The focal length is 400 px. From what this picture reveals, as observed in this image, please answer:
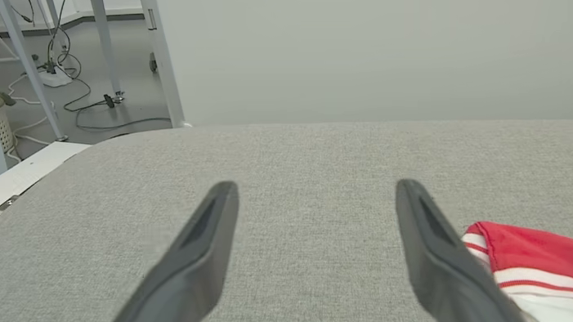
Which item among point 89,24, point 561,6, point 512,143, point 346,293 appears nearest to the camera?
point 346,293

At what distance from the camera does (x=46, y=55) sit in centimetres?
218.7

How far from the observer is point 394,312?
0.23 metres

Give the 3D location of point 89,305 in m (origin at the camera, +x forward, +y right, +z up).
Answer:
(0.269, -0.132, -0.097)

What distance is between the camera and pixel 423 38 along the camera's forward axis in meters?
0.63

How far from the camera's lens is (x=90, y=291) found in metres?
0.28

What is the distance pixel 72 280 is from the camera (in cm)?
29.1

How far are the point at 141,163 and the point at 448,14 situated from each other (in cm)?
49.3

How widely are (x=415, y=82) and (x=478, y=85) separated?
102 mm

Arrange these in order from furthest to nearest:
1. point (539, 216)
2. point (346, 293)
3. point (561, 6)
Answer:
point (561, 6) > point (539, 216) > point (346, 293)

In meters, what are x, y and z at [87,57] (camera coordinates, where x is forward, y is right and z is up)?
(2.234, -1.099, 0.575)

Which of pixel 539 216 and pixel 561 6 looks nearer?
pixel 539 216

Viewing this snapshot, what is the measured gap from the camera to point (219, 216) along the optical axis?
3.56 inches

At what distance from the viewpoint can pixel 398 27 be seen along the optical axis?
0.63 m

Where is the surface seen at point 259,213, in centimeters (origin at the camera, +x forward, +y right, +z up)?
(32.6, -2.1, -4.2)

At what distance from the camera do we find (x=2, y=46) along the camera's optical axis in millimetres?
2471

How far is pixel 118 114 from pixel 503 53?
135.8 centimetres

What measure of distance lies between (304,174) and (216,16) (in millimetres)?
420

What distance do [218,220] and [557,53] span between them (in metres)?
0.69

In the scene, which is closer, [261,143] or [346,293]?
[346,293]

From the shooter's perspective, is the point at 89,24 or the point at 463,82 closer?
the point at 463,82

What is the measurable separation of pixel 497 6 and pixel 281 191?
472 millimetres

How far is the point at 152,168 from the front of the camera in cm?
41.8
